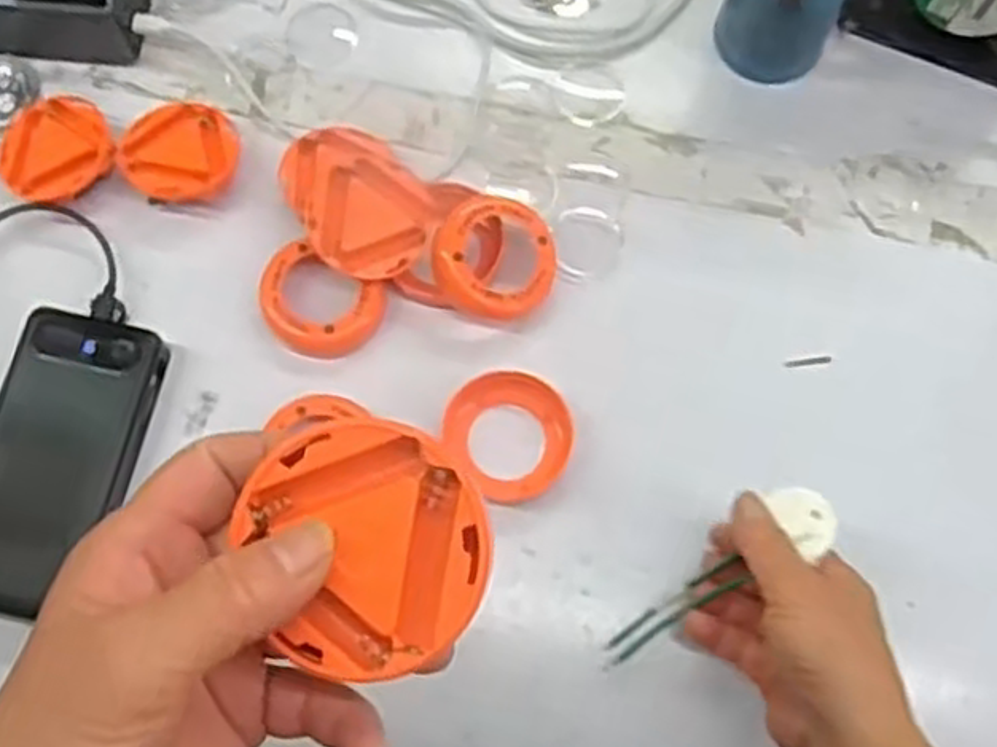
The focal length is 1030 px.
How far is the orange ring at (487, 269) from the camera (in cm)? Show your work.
Opposite edges: (493, 195), (493, 323)
Actual size ~ 6.8 cm
Apparent size = 323 - 195 = 128 px
Distance from the camera = focal length * actual size / apparent size = 1030 * 6.8 / 128 = 54.7 cm
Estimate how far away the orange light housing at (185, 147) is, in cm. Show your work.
Opposite edges: (114, 153), (240, 153)
Actual size ~ 7.1 cm
Apparent size = 240 - 114 = 126 px
Distance from the camera = focal length * actual size / apparent size = 1030 * 7.1 / 126 = 58.0 cm
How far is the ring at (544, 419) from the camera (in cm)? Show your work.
Opposite edges: (507, 370), (507, 506)
Actual size ~ 7.1 cm
Apparent size = 506 - 370 = 136 px
Distance from the camera = focal length * actual size / apparent size = 1030 * 7.1 / 136 = 53.8 cm
